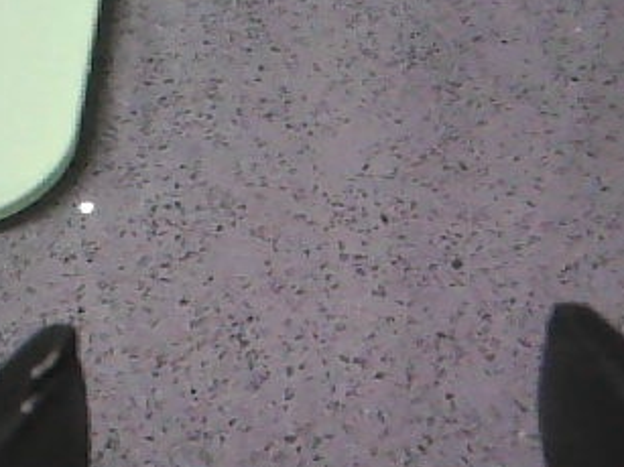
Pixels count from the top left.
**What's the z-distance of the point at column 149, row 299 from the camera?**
~0.302 m

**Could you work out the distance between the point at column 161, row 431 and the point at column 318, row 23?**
~0.159 m

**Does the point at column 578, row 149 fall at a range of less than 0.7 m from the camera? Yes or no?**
yes

